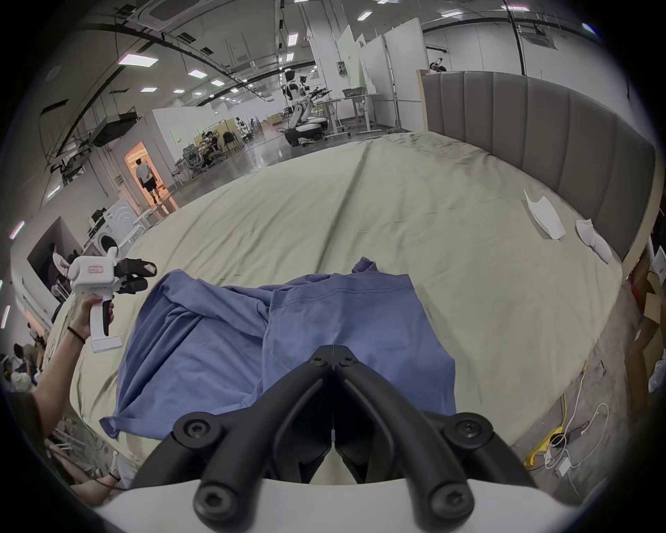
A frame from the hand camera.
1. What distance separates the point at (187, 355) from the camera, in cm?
23.5 cm from the camera.
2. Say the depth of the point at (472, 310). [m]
Maybe 0.205 m.
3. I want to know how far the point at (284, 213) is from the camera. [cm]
Maybe 46.8 cm.
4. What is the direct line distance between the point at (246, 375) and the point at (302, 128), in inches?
roughly 160.9 in
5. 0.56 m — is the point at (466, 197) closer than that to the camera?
Yes
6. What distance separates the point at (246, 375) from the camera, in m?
Approximately 0.198 m.
